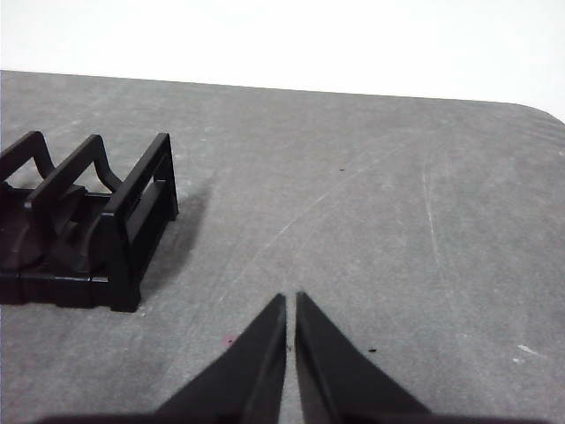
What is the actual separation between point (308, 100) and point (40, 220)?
49.1 centimetres

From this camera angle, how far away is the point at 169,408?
2.64 inches

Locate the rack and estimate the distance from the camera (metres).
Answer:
(84, 225), 0.310 metres

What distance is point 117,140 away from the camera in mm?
478

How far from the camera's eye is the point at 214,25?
0.644m

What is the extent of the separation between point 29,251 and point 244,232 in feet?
0.514

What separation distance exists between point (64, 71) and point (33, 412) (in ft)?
2.104

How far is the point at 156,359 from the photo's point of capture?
238 millimetres

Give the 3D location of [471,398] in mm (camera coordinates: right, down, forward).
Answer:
(104, 108, 229)

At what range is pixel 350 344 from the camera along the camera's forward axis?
0.088m

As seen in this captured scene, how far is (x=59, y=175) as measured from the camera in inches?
10.27

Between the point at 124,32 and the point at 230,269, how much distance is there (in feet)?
1.744

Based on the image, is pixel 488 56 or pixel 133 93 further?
pixel 488 56

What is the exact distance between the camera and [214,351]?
24.5cm

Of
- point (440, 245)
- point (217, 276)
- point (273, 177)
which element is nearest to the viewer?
point (217, 276)

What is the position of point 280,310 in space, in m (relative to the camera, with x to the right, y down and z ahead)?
(-0.002, 0.027, 0.106)

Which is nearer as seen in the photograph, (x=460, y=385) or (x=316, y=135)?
(x=460, y=385)

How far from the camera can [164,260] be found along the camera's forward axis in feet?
1.019
